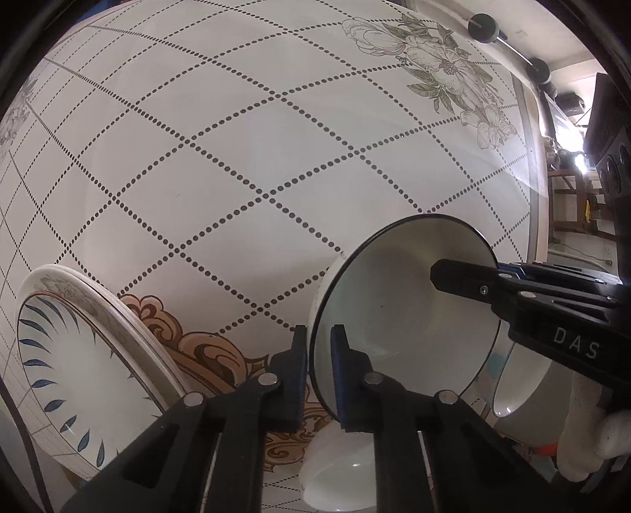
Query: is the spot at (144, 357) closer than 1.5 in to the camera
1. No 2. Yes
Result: 1.
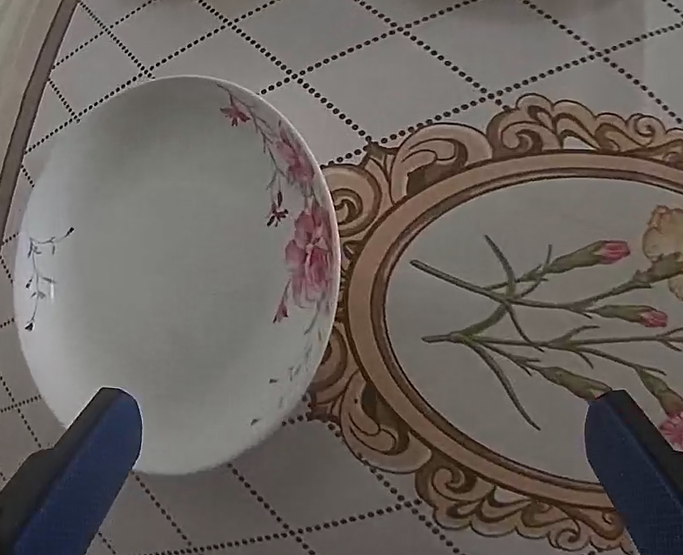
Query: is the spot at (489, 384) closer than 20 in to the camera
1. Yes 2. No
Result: 1.
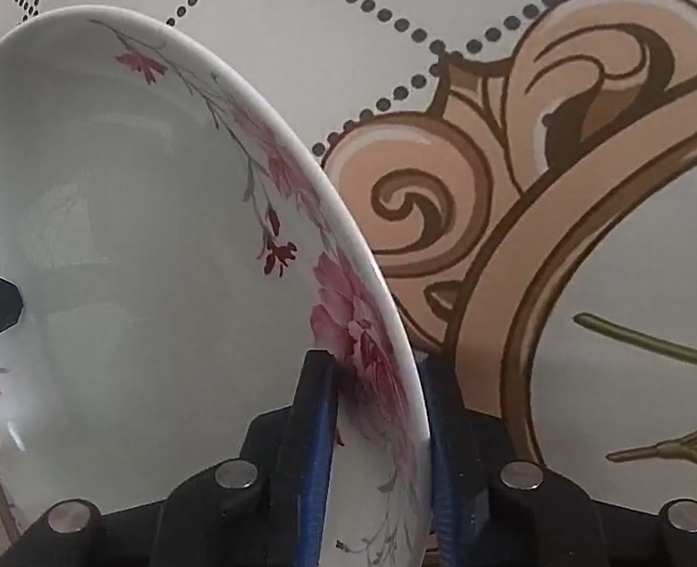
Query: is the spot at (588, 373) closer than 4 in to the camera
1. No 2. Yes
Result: 1.
